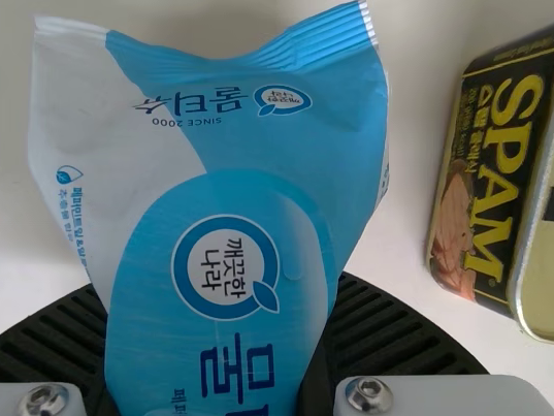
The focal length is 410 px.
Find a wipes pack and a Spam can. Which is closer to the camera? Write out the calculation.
Wipes pack: pixel (204, 281), depth: about 7.2 cm
Spam can: pixel (510, 236), depth: about 12.3 cm
Compare the depths: 7.2 < 12.3
Closer: wipes pack
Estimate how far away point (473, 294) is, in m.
0.140
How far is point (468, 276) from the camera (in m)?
0.140
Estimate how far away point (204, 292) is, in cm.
7.2
